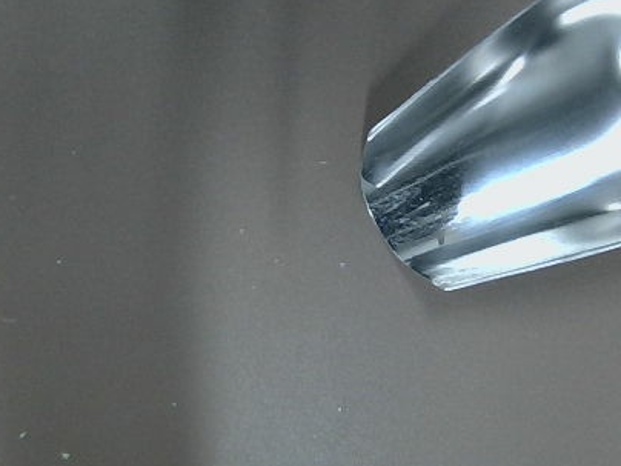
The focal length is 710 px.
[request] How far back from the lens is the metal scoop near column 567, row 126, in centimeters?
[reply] roughly 27.0 centimeters
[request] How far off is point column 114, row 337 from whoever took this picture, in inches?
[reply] roughly 12.0 inches
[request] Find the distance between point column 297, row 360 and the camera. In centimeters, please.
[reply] roughly 30.5 centimeters
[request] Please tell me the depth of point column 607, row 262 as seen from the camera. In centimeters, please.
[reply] roughly 29.7 centimeters
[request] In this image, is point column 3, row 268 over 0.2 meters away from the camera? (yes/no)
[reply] yes
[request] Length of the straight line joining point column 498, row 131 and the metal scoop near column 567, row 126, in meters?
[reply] roughly 0.027 meters
